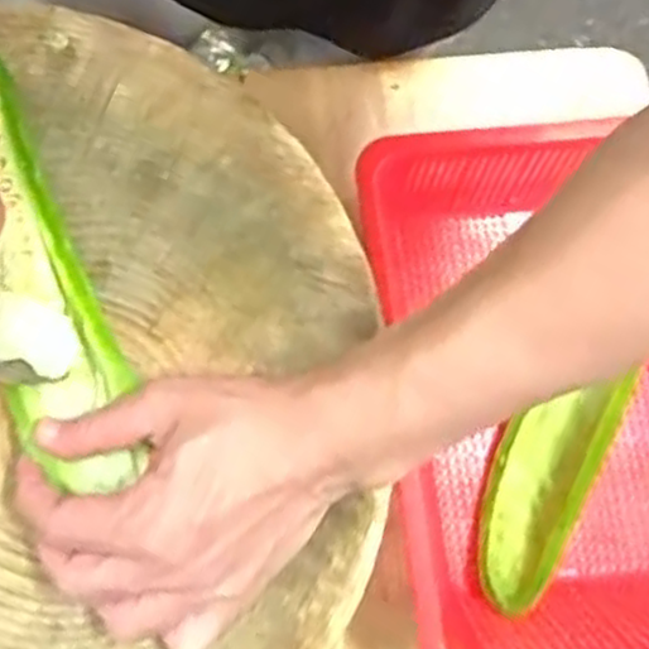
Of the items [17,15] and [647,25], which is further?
[647,25]

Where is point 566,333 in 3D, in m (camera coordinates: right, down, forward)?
(0.086, 0.001, 0.343)

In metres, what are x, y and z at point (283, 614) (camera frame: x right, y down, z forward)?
(-0.022, 0.129, 0.434)

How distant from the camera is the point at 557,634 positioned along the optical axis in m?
0.554

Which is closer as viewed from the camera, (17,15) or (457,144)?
(17,15)

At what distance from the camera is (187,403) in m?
0.396

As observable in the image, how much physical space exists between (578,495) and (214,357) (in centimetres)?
25.3

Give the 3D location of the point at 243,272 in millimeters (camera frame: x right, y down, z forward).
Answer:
(-42, -28, 448)

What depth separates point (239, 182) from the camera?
44.8 centimetres

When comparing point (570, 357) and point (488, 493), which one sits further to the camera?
point (488, 493)

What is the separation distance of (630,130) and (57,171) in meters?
0.272

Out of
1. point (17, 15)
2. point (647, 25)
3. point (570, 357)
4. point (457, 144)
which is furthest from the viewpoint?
point (647, 25)

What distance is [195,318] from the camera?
445 mm

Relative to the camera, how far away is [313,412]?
380mm

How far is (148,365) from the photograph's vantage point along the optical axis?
0.443 m

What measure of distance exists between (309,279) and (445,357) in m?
0.110

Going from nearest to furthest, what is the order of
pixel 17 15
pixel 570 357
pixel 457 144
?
pixel 570 357 → pixel 17 15 → pixel 457 144

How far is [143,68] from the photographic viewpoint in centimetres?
44.5

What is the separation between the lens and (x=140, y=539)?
37.4 cm

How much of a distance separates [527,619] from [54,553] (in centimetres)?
29.2

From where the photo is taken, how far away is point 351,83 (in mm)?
610

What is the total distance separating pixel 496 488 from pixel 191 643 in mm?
248
